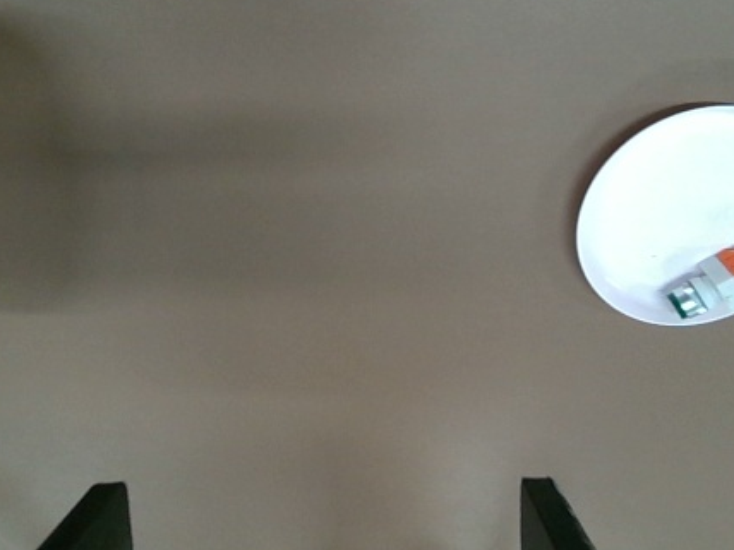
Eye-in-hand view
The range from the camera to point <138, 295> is 58 cm.
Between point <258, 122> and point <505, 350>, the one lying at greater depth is point <505, 350>.
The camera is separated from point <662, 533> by 70 cm.
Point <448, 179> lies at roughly 51 cm from the camera.
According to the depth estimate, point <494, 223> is 53 cm from the camera.
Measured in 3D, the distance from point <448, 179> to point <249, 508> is 41 cm.
